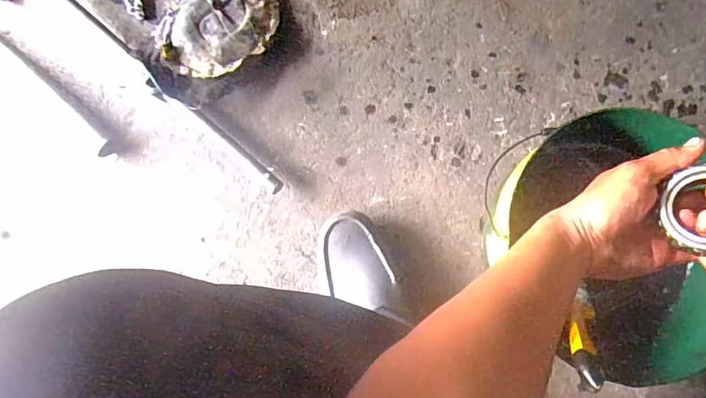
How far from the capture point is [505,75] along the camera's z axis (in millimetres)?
681

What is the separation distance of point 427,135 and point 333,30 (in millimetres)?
221

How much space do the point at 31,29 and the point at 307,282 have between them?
58.9 cm

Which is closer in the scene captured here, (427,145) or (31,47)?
(427,145)

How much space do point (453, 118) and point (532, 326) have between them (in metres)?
0.429

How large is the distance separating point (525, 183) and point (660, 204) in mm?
139

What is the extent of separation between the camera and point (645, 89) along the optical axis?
2.155ft

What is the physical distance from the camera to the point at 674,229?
1.253ft

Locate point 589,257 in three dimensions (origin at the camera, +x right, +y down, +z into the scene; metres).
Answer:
(0.203, 0.050, 0.387)

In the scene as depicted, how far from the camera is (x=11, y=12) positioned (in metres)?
0.789

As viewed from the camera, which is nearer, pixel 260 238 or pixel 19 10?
pixel 260 238

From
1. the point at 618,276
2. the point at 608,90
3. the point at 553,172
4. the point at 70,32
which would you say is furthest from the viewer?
the point at 70,32

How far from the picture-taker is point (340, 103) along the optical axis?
0.707m

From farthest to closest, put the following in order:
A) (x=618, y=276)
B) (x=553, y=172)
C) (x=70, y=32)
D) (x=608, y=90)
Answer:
(x=70, y=32), (x=608, y=90), (x=553, y=172), (x=618, y=276)

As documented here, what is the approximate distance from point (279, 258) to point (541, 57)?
48.9 cm

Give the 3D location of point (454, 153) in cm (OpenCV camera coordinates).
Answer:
(15.0, -6.7, 67.7)

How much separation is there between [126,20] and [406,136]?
475mm

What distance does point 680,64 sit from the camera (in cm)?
65.5

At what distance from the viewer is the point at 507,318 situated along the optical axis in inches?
11.69

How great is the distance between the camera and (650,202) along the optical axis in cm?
38.5

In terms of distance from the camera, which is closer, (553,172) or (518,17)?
(553,172)

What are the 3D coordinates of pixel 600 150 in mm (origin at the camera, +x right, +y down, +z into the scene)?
(281, -56, 511)

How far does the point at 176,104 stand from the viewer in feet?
2.374
